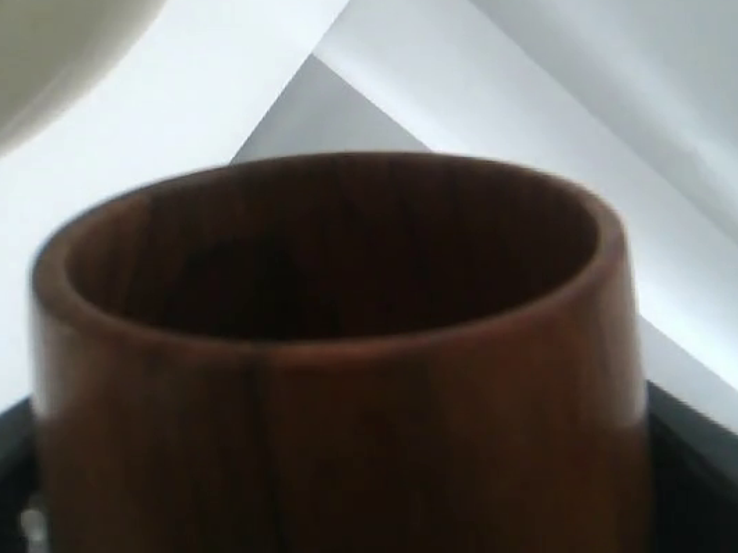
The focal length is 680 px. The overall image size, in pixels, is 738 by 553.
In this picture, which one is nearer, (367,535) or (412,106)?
(367,535)

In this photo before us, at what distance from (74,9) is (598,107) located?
32.1cm

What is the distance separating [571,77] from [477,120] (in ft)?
0.196

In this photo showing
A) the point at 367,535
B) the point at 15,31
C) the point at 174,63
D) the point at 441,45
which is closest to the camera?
the point at 367,535

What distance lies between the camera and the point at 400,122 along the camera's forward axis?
1.314 ft

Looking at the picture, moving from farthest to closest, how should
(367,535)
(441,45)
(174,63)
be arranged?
(441,45) → (174,63) → (367,535)

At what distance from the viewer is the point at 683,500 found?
85mm

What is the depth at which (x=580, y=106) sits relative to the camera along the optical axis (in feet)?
1.291

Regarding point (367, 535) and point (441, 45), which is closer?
point (367, 535)

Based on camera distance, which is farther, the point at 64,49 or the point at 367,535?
the point at 64,49

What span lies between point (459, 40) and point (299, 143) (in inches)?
4.86

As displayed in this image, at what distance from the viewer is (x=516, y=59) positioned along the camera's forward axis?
391 millimetres

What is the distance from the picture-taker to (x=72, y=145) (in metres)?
0.251

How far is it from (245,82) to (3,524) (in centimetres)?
29.0

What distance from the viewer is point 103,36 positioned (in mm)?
142

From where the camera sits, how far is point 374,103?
0.404 metres

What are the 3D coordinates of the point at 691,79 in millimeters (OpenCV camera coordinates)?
(178, -109, 384)

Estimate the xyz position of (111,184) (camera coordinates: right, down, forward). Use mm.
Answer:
(-114, -41, 298)

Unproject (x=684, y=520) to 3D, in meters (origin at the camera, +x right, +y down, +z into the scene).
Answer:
(0.037, 0.029, 0.086)

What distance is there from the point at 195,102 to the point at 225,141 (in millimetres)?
66

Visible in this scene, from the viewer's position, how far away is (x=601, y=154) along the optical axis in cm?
39.7

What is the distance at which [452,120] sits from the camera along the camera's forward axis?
1.285ft
